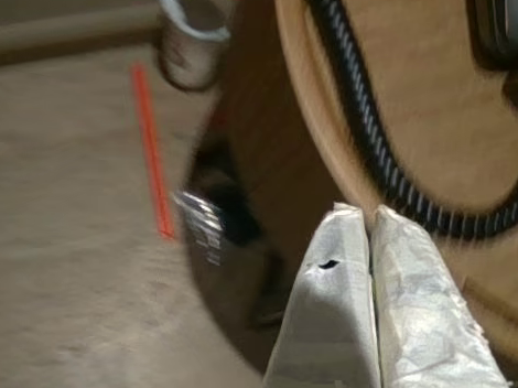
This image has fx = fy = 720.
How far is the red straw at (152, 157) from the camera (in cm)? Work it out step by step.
Real span: about 22.7 cm
Edges: (136, 63), (166, 238)
Apparent span = sqrt((166 - 136)^2 + (238 - 63)^2) = 178 px
Distance = focal length * real span / apparent span = 720 * 22.7 / 178 = 91.8 cm
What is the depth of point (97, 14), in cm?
81.9
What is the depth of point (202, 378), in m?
0.897
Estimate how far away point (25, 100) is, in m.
0.875
